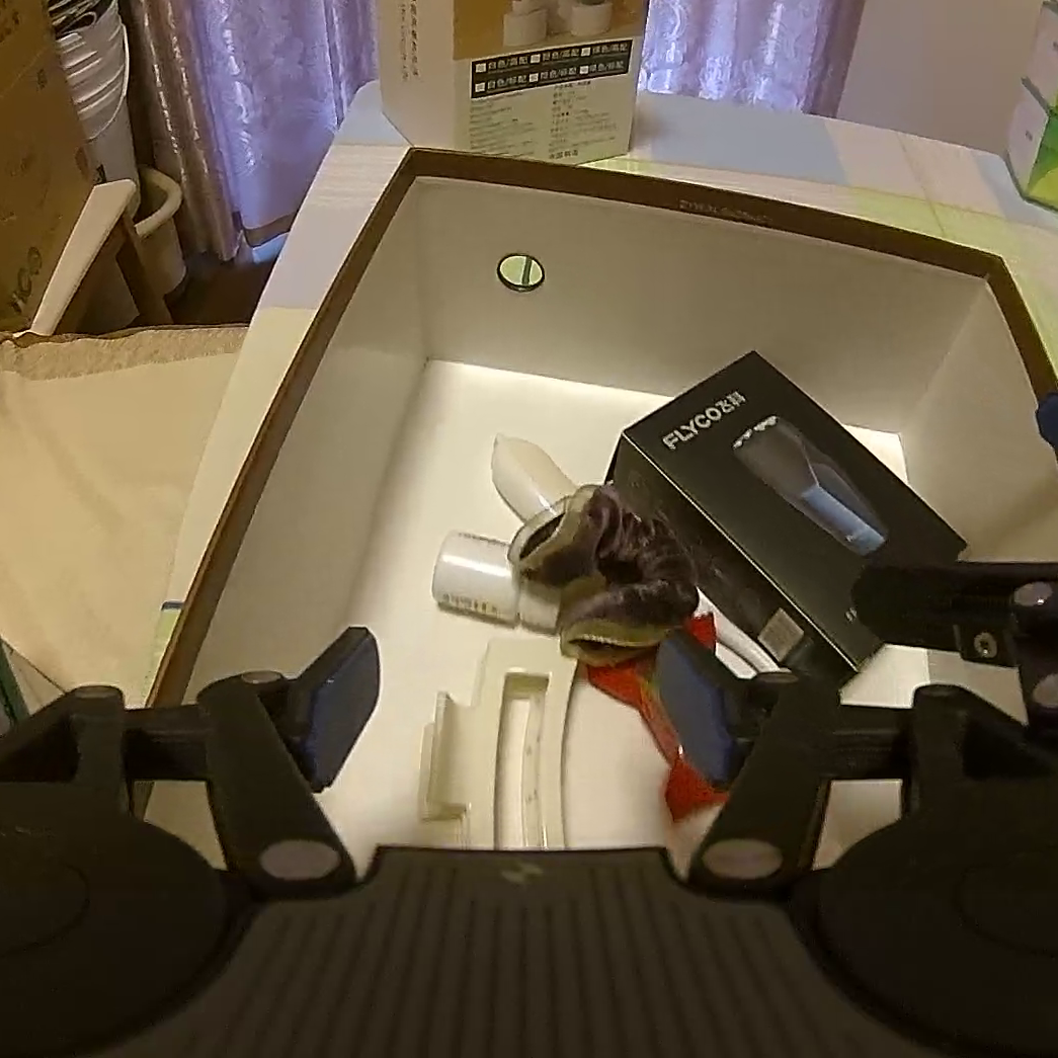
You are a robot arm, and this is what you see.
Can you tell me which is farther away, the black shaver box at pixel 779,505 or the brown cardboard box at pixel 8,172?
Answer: brown cardboard box
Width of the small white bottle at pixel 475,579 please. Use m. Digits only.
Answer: 0.026
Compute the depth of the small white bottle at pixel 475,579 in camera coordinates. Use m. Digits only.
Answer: 0.255
